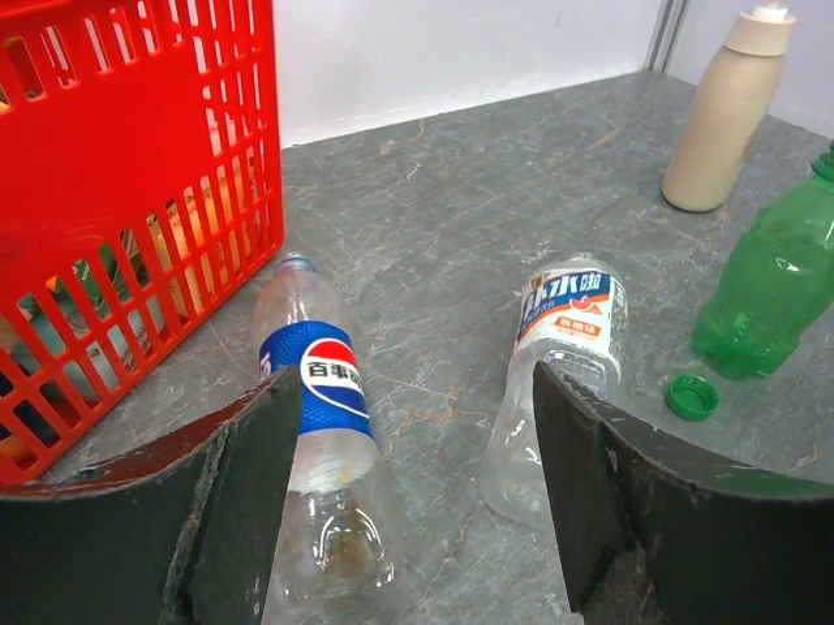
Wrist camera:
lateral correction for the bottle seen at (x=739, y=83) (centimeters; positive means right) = 26.3
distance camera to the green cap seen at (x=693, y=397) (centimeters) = 32.9
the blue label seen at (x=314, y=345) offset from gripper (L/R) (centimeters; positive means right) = -5.9
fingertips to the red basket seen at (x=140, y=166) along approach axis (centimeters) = 15.1
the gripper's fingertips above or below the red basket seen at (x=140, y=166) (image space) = below
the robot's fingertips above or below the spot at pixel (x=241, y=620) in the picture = above
